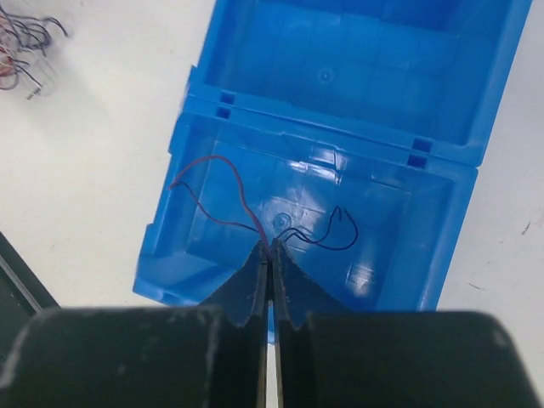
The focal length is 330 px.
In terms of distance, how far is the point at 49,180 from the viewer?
0.392 meters

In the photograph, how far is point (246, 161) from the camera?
34.1cm

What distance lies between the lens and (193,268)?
1.015 ft

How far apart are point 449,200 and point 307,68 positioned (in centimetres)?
20.0

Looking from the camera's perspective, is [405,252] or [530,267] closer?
[405,252]

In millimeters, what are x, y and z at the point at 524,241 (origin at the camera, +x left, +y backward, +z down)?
(-227, -296, 30)

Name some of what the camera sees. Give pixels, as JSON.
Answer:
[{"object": "thin dark wire", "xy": [201, 206]}]

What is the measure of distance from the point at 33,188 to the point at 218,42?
28.6 centimetres

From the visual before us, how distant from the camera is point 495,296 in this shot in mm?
300

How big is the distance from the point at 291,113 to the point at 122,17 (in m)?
0.283

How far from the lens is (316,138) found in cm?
22.2

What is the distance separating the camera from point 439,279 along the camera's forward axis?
0.676ft

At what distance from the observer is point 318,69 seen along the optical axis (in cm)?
33.0

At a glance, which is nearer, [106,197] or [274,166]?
[274,166]

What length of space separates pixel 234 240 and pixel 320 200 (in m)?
0.098

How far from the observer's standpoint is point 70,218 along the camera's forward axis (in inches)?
15.19

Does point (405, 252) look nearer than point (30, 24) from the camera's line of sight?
Yes

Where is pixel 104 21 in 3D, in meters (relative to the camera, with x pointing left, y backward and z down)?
(0.196, -0.380, -0.216)
